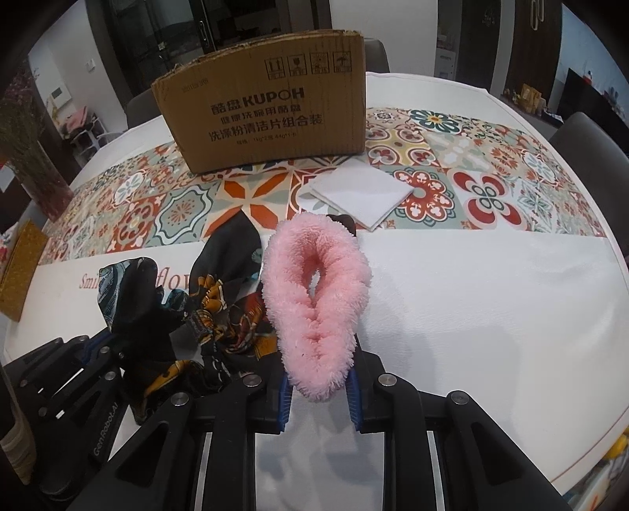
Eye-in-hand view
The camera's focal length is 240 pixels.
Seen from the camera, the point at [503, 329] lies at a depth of 15.3 centimeters.
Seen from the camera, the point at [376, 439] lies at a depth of 13.0 centimeters.
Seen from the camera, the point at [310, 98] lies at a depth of 20.6 centimeters.
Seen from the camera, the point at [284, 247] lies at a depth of 11.0 centimeters.
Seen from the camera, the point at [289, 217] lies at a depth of 23.1 centimeters.
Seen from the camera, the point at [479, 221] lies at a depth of 20.8 centimeters.
